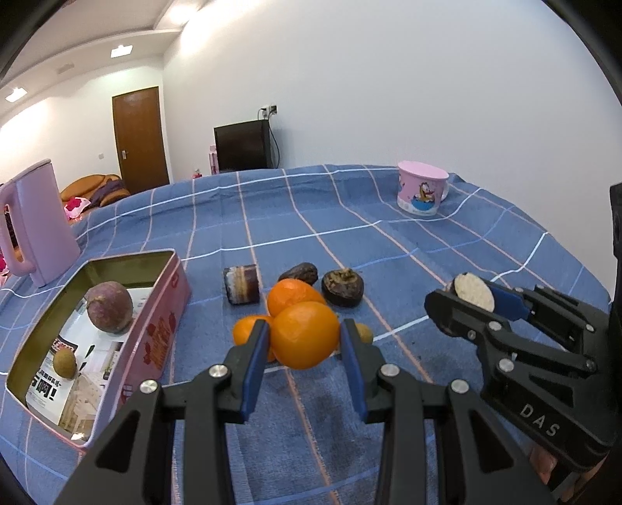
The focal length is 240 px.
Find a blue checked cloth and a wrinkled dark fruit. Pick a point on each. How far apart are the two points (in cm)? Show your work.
Blue checked cloth: pixel (350, 217), depth: about 37.2 cm
Wrinkled dark fruit: pixel (298, 272), depth: about 20.7 cm
Gap in the image plane: about 11.5 cm
Depth gap = 37.2 - 20.7 = 16.5 cm
Total distance = sqrt(gap in the image plane^2 + depth gap^2) = sqrt(11.5^2 + 16.5^2) = 20.1 cm
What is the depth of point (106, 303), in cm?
15.1
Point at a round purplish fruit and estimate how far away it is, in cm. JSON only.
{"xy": [109, 307], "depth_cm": 15.2}
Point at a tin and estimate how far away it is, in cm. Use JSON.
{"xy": [158, 342], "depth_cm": 15.0}
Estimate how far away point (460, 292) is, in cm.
11.3
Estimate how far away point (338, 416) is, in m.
0.12
